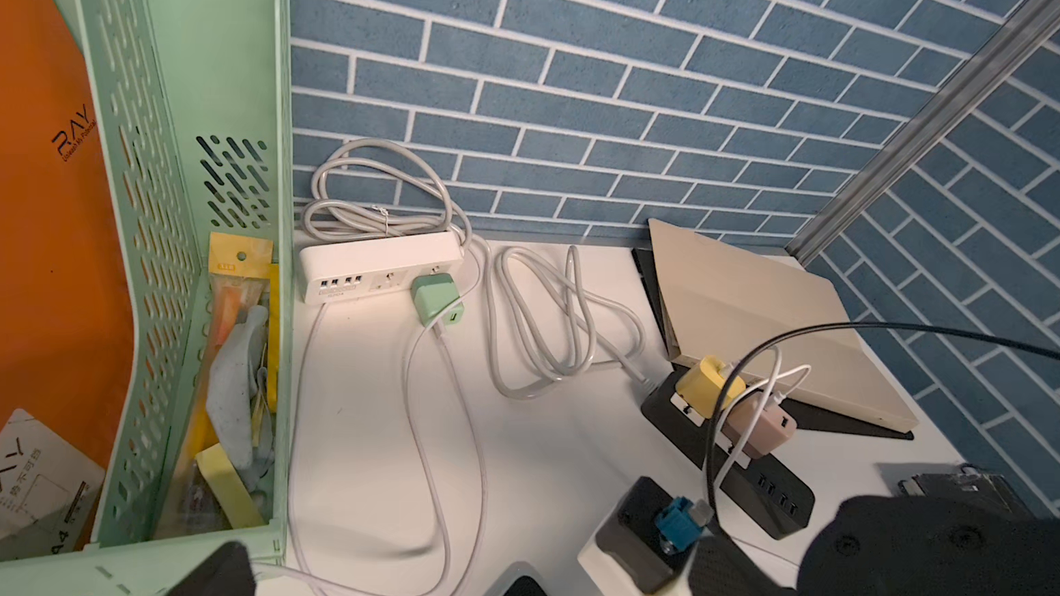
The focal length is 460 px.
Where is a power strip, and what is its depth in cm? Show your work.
Position in the image: (357, 269)
Edges: (376, 239), (385, 292)
Size in pixels = √((385 - 376)² + (292 - 239)²) = 54 px
True size ≈ 5.2 cm
Depth = focal length · true size / size in pixels = 460 · 5.2 / 54 = 44.3 cm
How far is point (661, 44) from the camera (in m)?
0.464
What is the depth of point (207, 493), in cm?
31.0
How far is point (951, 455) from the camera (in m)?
0.545
